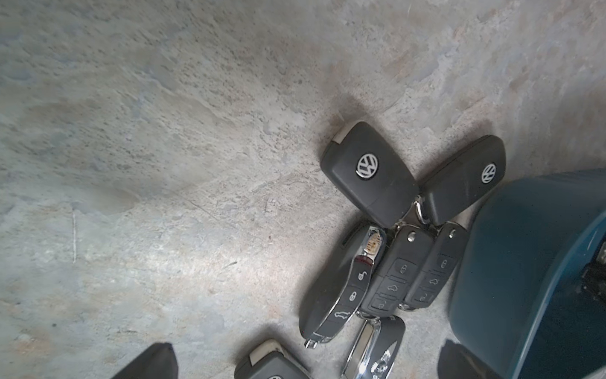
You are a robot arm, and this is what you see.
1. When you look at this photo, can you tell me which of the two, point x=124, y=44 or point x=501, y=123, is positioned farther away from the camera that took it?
Point x=501, y=123.
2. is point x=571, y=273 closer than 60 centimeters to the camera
Yes.
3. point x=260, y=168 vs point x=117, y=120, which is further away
Point x=260, y=168.
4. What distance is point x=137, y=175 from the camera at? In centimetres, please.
12.3 centimeters.
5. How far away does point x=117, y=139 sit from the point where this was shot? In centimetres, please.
11.7 centimeters.
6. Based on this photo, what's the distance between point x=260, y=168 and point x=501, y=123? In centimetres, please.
16.7 centimeters.
